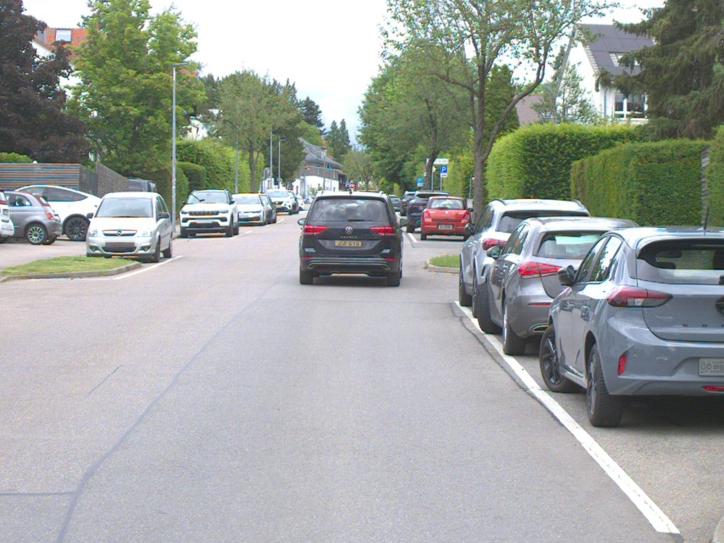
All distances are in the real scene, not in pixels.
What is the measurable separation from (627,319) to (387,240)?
61.9 ft

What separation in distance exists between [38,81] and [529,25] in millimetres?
43941

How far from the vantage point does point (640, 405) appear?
13.4m

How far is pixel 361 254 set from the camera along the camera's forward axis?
31989 millimetres

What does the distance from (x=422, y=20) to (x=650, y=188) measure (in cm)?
781

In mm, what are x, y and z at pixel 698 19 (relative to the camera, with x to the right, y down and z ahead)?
(7598, -5654, 42867)

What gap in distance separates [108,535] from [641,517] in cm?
280

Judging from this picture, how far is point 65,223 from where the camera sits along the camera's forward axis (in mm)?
53012

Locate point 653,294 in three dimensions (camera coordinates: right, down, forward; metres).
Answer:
(2.05, 0.16, 13.32)

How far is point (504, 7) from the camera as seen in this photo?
125 ft

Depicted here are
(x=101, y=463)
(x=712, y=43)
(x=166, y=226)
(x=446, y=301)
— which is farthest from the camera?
(x=166, y=226)

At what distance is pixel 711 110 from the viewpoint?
1592 inches

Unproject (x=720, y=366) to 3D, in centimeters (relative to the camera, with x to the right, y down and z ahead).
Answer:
(248, 65, 1312)

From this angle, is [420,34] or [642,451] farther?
[420,34]

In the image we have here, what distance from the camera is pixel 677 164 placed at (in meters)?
35.3

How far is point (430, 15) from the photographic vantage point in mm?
40952

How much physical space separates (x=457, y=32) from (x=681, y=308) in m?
25.3

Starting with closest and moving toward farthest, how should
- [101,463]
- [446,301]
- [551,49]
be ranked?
[101,463], [446,301], [551,49]

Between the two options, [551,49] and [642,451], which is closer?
[642,451]

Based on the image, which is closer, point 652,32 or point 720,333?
point 720,333

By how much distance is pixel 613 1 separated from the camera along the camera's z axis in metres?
39.4

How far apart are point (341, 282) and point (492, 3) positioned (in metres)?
10.1

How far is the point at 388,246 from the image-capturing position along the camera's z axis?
3207cm
